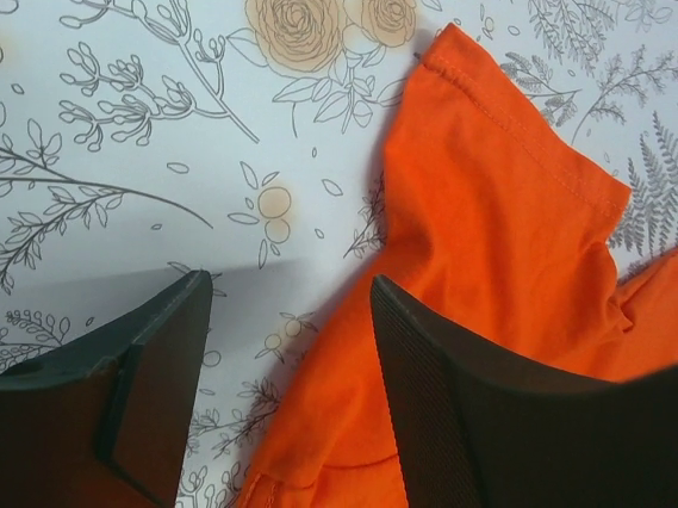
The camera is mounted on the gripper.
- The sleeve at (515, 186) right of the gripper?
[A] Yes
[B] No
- A
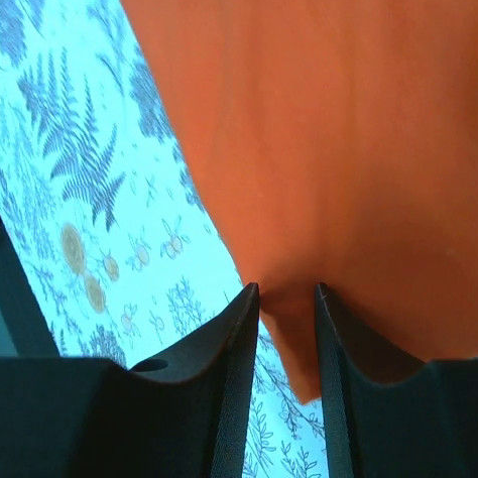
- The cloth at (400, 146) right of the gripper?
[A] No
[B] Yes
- B
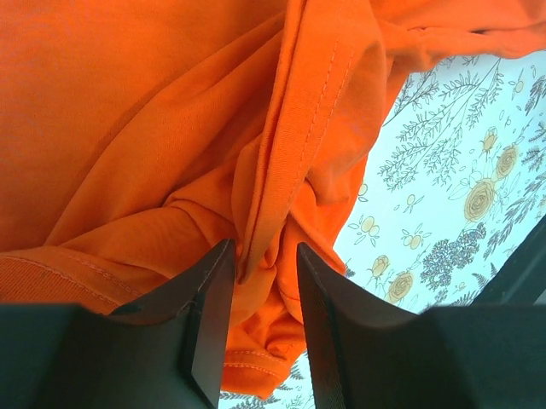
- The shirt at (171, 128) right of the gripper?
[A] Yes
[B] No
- B
